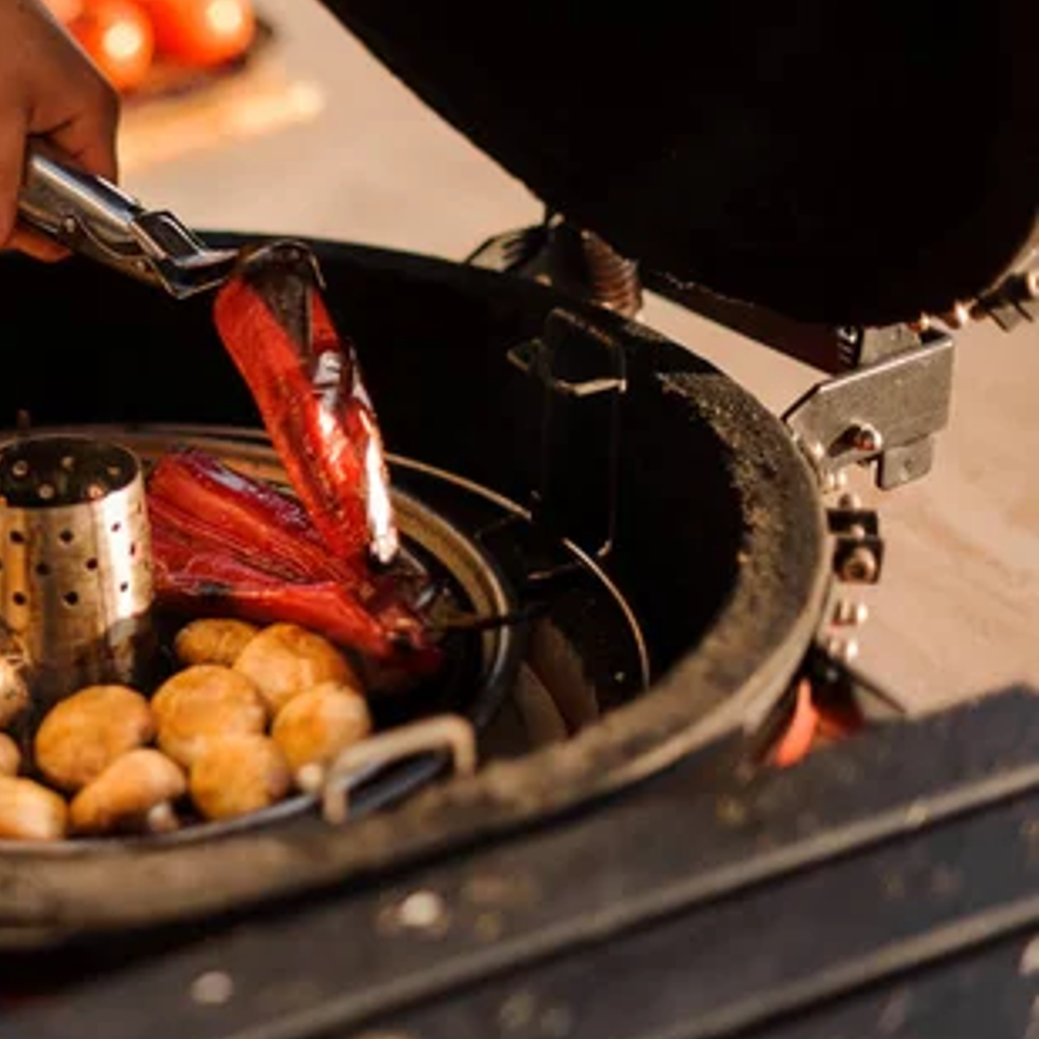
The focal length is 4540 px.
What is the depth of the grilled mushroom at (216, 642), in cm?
184.4
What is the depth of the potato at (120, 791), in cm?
173.4
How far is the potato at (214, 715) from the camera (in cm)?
177.8
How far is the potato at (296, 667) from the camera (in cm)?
180.6
